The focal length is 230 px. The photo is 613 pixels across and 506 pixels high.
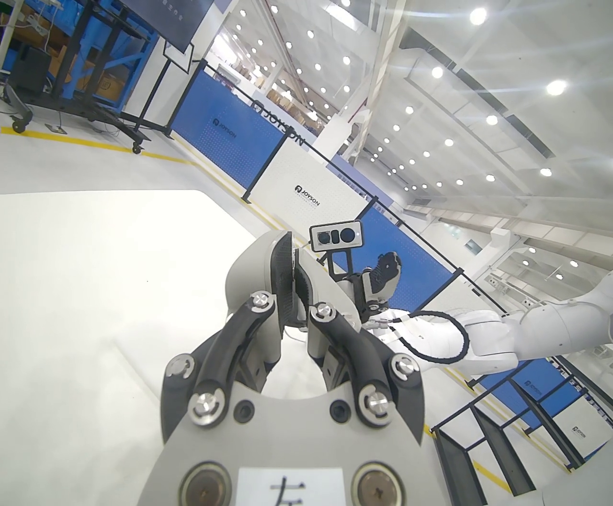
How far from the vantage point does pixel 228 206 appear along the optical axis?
2724mm

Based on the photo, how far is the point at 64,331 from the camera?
0.695ft

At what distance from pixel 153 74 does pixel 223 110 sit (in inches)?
33.33

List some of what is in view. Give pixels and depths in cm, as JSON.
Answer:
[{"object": "bare tabletop", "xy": [96, 264], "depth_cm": 28.7}]

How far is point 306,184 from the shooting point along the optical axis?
10.145 feet

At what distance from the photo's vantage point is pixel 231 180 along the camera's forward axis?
3.235 m

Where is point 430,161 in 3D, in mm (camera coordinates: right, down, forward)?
(3292, -2310, 5584)

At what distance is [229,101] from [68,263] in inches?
132.87

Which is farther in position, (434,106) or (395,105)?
(395,105)

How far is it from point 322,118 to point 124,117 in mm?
4858

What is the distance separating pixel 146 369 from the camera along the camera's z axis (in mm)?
240

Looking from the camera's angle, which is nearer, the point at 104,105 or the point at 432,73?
the point at 104,105

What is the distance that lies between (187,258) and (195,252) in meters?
0.033

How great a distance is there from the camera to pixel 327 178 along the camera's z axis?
302.8cm

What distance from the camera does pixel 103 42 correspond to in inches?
68.09

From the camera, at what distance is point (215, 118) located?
9.830 feet

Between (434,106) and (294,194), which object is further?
(434,106)

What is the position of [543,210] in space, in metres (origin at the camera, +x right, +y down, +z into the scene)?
(4.739, -0.847, 4.092)
